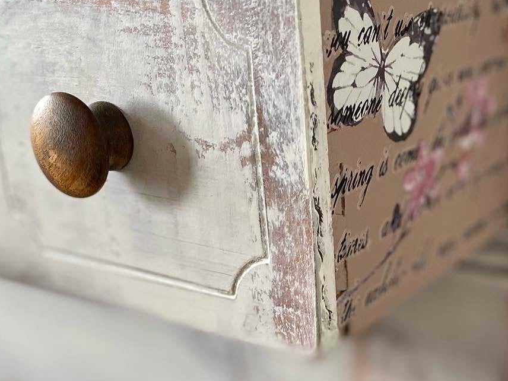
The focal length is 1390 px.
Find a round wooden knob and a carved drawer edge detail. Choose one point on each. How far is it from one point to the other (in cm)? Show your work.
Round wooden knob: pixel (79, 143), depth ≈ 50.7 cm
Carved drawer edge detail: pixel (102, 262), depth ≈ 57.1 cm
Offset in the image plane ≈ 4.2 cm
Depth offset = 57.1 - 50.7 = 6.4 cm
Distance = √(offset in the image plane² + depth offset²) = √(4.2² + 6.4²) = 7.7 cm
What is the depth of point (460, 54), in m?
0.581
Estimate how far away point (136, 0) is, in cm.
51.0
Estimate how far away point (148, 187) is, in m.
0.537
